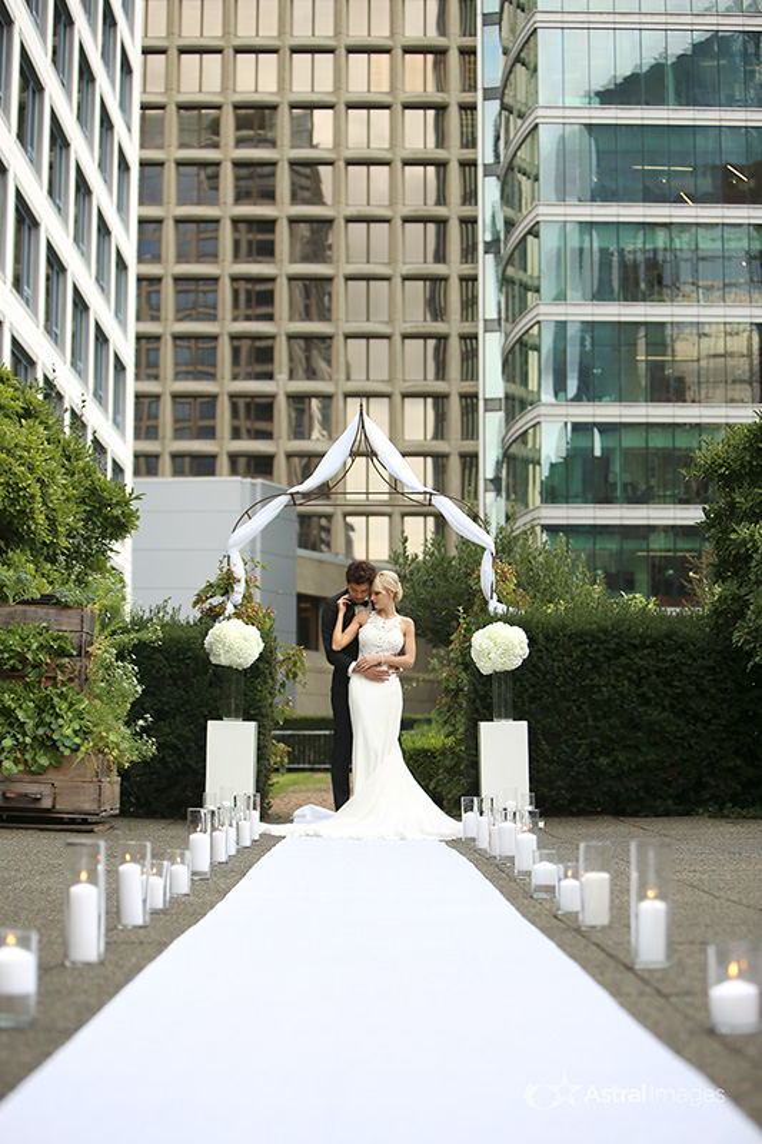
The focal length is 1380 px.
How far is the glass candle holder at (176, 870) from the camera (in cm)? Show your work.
Opposite edges: (177, 848), (181, 896)
Real size ≈ 25.7 cm
Size in the image = sqrt((181 - 177)^2 + (896 - 848)^2) = 48 px
Distance from the camera = focal length * real size / size in the image = 1380 * 25.7 / 48 = 738.9 cm
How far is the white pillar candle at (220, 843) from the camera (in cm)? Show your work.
Opposite edges: (218, 828), (220, 863)
Real size ≈ 24.4 cm
Size in the image = sqrt((220 - 218)^2 + (863 - 828)^2) = 35 px
Distance from the camera = focal length * real size / size in the image = 1380 * 24.4 / 35 = 962.1 cm
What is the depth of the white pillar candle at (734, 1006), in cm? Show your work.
Opposite edges: (734, 979), (734, 1034)
Real size ≈ 16.0 cm
Size in the image = 1034 - 979 = 55 px
Distance from the camera = focal length * real size / size in the image = 1380 * 16.0 / 55 = 401.5 cm
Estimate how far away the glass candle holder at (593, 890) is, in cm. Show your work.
Opposite edges: (595, 841), (593, 928)
Real size ≈ 38.0 cm
Size in the image = sqrt((595 - 593)^2 + (928 - 841)^2) = 87 px
Distance from the camera = focal length * real size / size in the image = 1380 * 38.0 / 87 = 602.8 cm
